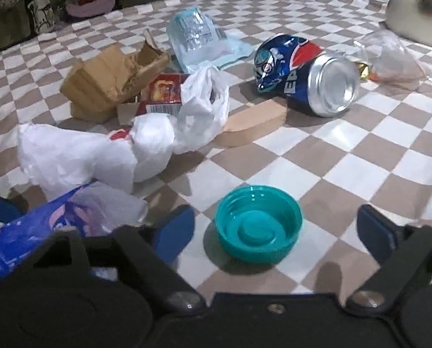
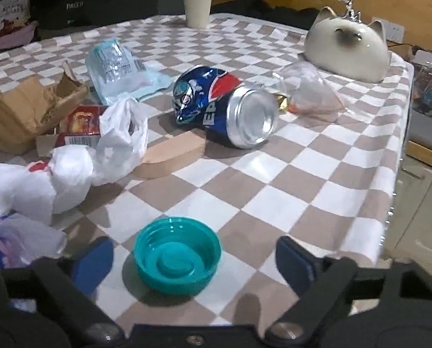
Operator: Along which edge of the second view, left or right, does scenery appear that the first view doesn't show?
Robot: right
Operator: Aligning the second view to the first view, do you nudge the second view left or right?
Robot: right
